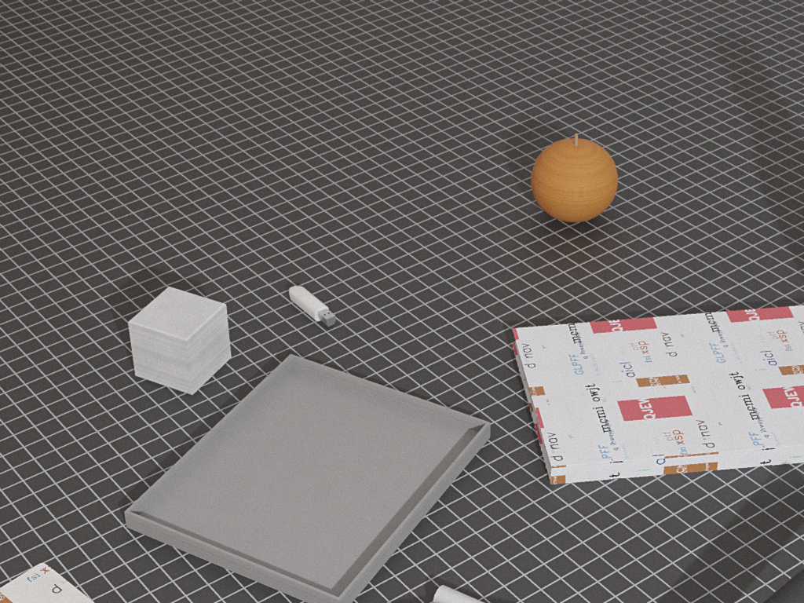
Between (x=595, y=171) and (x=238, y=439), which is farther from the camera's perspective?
(x=595, y=171)

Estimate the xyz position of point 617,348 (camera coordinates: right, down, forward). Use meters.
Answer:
(0.153, 0.033, 1.182)

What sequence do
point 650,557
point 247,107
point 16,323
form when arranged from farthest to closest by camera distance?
point 247,107 > point 16,323 > point 650,557

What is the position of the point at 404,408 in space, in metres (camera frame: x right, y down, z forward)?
(0.002, 0.074, 1.149)

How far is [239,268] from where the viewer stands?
1302 mm

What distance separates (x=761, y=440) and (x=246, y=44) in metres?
0.74

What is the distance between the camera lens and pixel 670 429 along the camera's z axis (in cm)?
110.7

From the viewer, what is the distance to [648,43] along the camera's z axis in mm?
1614

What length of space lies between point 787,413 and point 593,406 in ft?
0.42

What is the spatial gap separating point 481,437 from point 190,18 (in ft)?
2.40

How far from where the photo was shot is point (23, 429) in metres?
1.14

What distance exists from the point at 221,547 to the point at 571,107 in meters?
0.63

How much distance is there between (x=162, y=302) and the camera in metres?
1.18

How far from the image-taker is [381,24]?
1660 mm

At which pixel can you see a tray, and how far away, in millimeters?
(310, 480), 1089 millimeters

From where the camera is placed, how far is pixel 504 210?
4.480 feet

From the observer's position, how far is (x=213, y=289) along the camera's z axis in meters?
1.28

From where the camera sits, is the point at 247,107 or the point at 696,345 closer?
the point at 696,345
